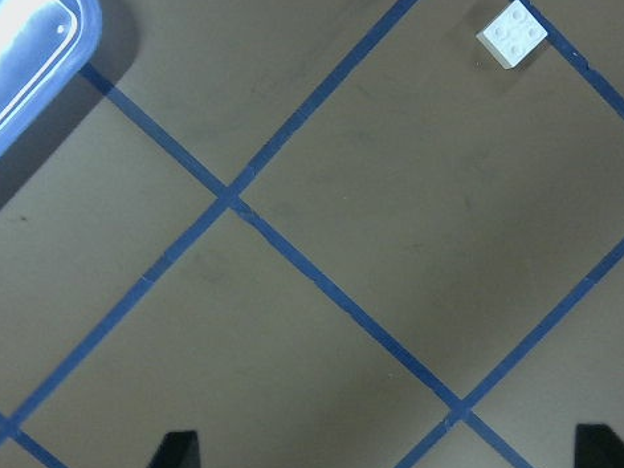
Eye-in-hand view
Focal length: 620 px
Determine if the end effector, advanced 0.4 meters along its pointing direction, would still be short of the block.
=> No
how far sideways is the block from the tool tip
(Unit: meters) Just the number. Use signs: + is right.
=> 0.104
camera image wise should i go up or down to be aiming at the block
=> up
